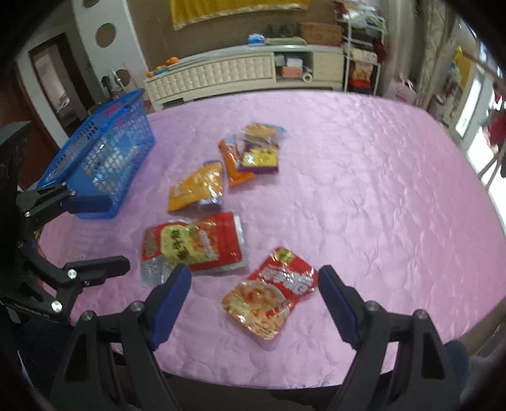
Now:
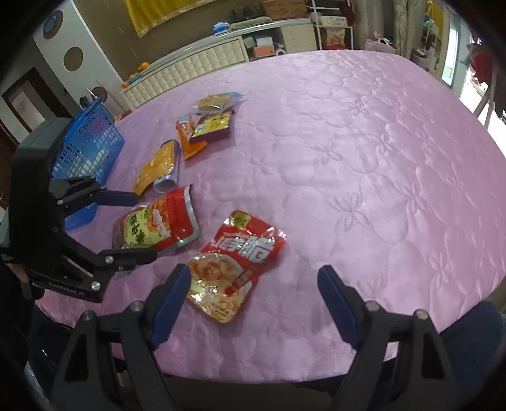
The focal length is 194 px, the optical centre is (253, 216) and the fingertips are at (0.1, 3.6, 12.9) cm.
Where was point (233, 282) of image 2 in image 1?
[275, 307]
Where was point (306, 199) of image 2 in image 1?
[337, 247]
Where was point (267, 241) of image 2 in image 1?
[308, 278]
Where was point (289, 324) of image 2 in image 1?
[315, 342]
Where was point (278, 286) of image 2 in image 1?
[310, 313]
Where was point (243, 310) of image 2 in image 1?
[281, 330]
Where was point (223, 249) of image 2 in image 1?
[269, 280]
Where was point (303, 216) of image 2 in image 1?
[334, 260]
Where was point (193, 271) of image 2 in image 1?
[238, 293]
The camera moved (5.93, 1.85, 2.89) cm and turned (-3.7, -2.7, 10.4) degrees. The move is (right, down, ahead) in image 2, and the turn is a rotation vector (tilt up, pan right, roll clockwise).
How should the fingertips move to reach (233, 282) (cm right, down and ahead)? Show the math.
In image 1: (275, 307)
Lens distortion: too large to triangulate
Depth ≈ 14.1 cm
Right of the camera ≈ -1.6 cm
Down from the camera ≈ 5.1 cm
From the fingertips = (right, down, depth) − fingertips = (-1.6, 5.1, 14.1) − (0.1, 3.6, 12.9) = (-1.7, 1.5, 1.2) cm
Would the fingertips close on that exact spot? maybe
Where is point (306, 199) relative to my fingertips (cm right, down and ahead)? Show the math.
In image 1: (337, 247)
Lens distortion: too large to triangulate
Depth ≈ 16.8 cm
Right of the camera = (x − centre x) × depth / focal length = (306 − 253) × 16.8 / 194 = 4.6 cm
Down from the camera = (y − centre y) × depth / focal length = (199 − 216) × 16.8 / 194 = -1.5 cm
From the fingertips = (right, down, depth) − fingertips = (4.6, -1.5, 16.8) − (0.1, 3.6, 12.9) = (4.5, -5.1, 3.9) cm
Would the fingertips close on that exact spot? no
